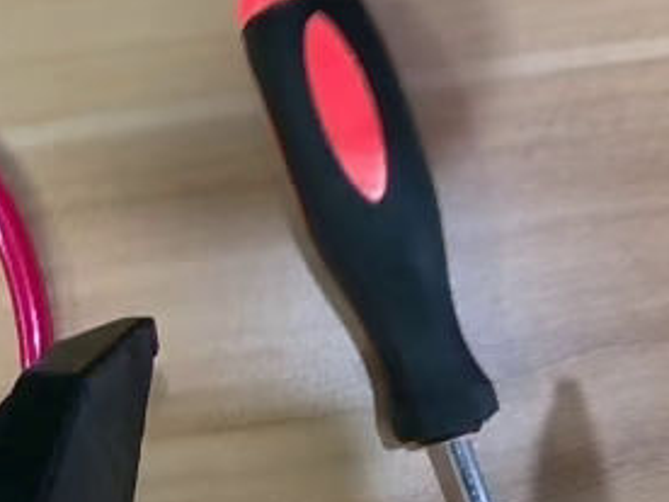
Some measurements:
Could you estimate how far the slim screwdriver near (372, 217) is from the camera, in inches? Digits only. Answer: 6
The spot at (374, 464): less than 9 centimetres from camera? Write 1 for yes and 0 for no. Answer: 0
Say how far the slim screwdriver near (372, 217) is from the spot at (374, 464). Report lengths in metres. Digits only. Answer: 0.04
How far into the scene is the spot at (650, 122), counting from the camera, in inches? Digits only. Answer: 7
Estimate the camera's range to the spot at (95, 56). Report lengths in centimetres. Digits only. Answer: 18
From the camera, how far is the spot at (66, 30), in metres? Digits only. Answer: 0.18
